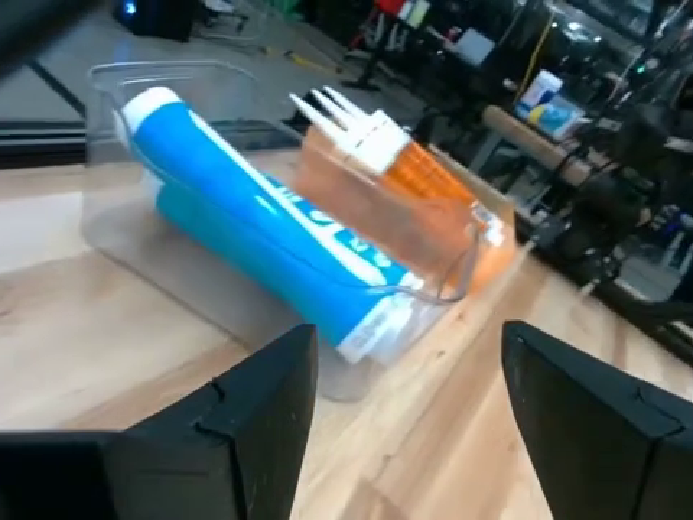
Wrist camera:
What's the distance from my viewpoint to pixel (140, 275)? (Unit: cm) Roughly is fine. ~32 cm
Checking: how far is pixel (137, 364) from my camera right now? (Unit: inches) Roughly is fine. ~11 in
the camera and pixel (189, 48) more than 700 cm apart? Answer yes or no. no
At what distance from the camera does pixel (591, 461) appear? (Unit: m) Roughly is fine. ~0.07 m
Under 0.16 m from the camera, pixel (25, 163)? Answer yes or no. no
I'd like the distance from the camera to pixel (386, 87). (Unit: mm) ~3981 mm
